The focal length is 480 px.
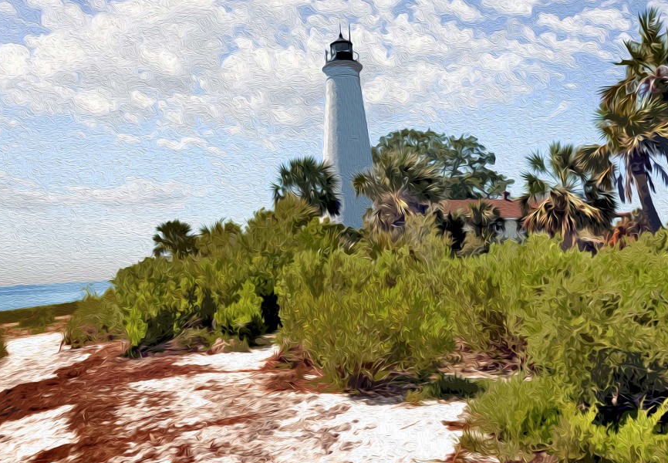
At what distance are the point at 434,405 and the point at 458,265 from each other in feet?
10.0

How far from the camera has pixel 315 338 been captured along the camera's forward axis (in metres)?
6.22

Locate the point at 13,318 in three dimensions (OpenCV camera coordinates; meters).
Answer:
(-10.83, 2.93, 15.84)

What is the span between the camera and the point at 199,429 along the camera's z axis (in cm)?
483

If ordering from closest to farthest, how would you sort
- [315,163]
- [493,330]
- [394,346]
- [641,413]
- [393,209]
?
[641,413], [394,346], [493,330], [393,209], [315,163]

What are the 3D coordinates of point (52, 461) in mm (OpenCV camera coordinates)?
(-2561, 2090, 4278)

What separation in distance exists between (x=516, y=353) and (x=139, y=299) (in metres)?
6.48

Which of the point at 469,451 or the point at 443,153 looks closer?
the point at 469,451

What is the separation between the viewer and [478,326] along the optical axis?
7.15 m

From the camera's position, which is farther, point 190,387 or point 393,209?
point 393,209

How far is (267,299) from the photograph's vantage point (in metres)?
10.4

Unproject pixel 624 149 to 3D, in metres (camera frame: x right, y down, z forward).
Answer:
(10.93, -3.09, 18.21)

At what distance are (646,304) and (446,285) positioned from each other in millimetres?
3854

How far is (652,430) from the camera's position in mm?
3664

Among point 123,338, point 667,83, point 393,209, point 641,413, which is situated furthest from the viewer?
point 393,209

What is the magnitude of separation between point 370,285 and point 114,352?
555cm

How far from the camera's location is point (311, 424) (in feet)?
15.9

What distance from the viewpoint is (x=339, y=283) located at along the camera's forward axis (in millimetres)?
6661

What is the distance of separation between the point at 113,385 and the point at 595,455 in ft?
19.3

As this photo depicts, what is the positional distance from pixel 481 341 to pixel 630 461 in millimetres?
3580

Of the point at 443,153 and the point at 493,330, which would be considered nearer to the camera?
the point at 493,330

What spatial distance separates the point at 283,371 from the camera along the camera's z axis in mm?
6948

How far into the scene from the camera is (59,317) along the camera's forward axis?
15.9m
